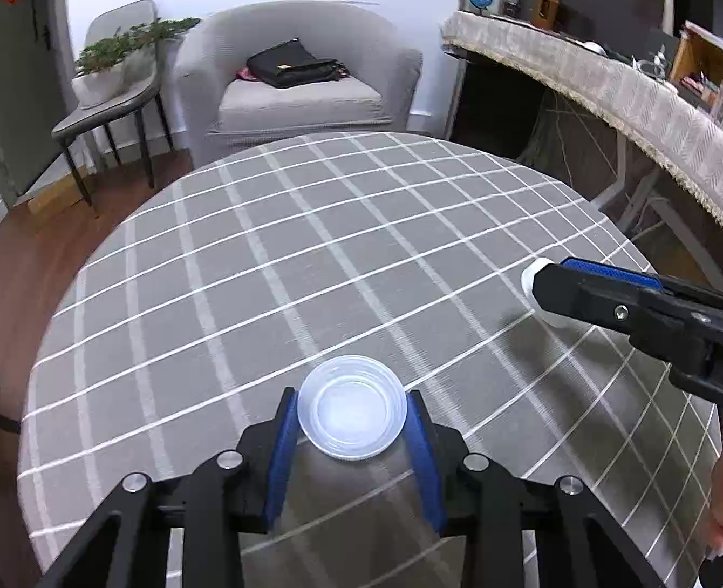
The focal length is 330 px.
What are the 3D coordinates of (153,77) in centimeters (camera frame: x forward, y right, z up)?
(88.8, -78.9, 85.9)

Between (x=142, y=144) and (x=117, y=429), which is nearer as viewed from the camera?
(x=117, y=429)

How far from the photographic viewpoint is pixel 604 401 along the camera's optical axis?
13.9 cm

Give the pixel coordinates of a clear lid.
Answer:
(352, 407)

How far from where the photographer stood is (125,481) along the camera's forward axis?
5.6 centimetres

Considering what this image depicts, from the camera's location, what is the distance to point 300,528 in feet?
0.322

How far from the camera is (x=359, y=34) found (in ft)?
2.903

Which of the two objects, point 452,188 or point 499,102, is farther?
point 499,102

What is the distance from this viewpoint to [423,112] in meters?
1.493

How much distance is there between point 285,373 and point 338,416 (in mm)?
39

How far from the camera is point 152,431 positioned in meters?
0.113

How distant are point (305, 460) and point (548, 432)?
11.2 cm

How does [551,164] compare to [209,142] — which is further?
[551,164]

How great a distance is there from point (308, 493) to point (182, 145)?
1.683 metres

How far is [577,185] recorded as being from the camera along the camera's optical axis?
1.168 metres

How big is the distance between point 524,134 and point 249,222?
1.619 meters

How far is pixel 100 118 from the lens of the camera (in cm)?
73.3

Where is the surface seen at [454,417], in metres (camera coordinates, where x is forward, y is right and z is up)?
(0.132, 0.040, -0.053)
